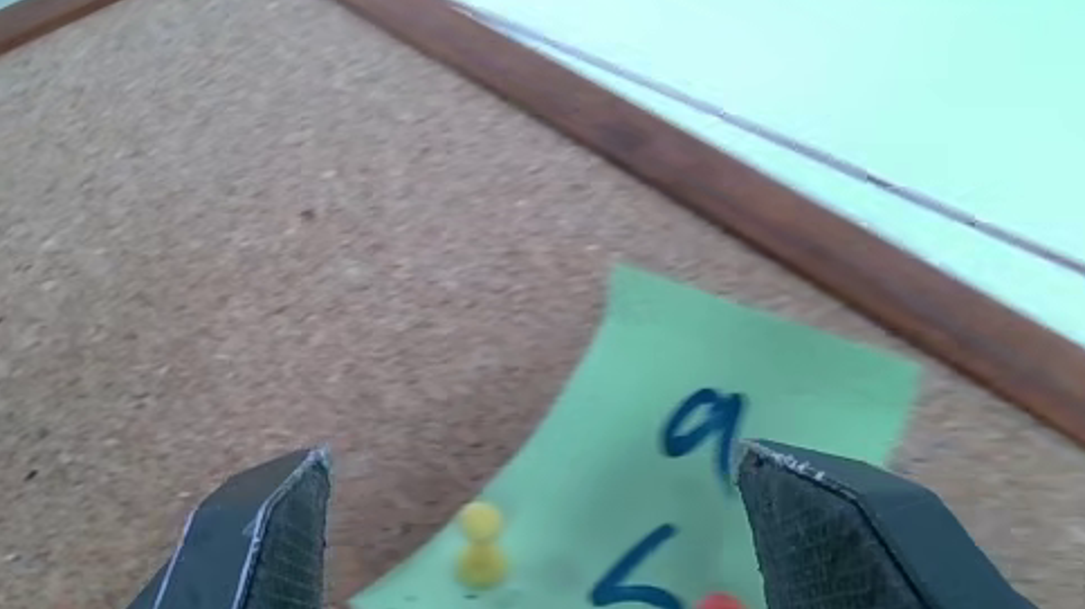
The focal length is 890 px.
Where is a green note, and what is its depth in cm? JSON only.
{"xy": [618, 500], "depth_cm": 14.2}
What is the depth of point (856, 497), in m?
0.078
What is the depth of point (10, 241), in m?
0.194
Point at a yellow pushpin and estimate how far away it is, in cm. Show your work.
Pixel: (484, 560)
Opposite edges: (481, 502), (481, 587)
Size in pixels = 587 - 502 = 85 px
Real size ≈ 1.3 cm
Depth = focal length · real size / size in pixels = 890 · 1.3 / 85 = 13.6 cm
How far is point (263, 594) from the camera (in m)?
0.074
